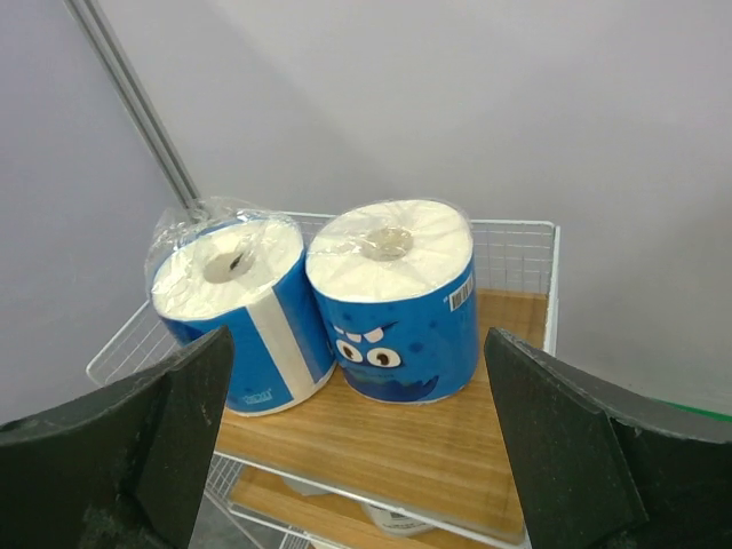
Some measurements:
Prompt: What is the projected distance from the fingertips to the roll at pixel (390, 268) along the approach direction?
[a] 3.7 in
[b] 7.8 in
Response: a

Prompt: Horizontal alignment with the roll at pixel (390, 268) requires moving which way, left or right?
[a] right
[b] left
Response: a

